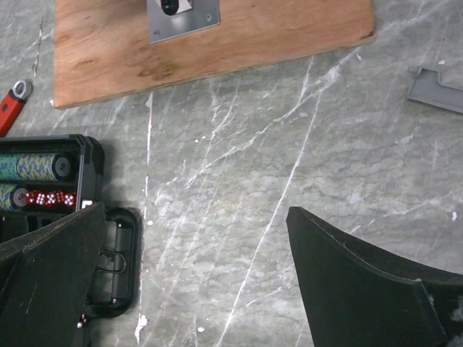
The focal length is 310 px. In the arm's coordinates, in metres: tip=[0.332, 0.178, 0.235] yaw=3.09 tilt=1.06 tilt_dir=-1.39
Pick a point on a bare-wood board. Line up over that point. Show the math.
Bare-wood board: at (110, 65)
Going straight down, the gripper lands at: (277, 215)
Gap right in the picture ≈ -0.225 m
Gap up in the picture ≈ 0.212 m
Picture right, in the arm's axes = (cos(yaw), sin(yaw)) = (cos(3.09), sin(3.09)) = (-0.999, 0.052)
Picture up, in the arm's axes = (-sin(yaw), cos(yaw)) = (-0.052, -0.999)
Move = gap right × picture right + gap up × picture up = -0.225 × (-0.999, 0.052) + 0.212 × (-0.052, -0.999) = (0.214, -0.223) m
New position = tip + move = (0.332, 0.178) + (0.214, -0.223) = (0.546, -0.045) m
Distance to move = √(0.214² + (-0.223)²) = 0.309 m
Already lined up (within 0.02 m)? 0.309 ≥ 0.02, so no
